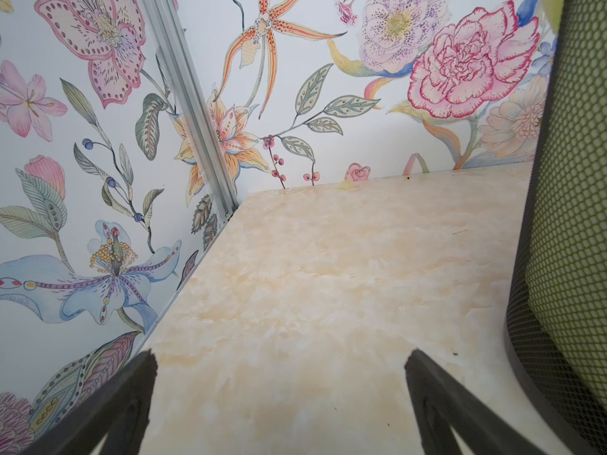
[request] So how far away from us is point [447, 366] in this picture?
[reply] 21.1 cm
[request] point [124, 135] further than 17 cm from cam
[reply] yes
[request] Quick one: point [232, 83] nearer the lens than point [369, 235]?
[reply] no
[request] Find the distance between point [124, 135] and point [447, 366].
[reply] 45.3 cm
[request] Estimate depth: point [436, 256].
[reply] 30.6 cm
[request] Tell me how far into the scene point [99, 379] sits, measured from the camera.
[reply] 29.2 cm
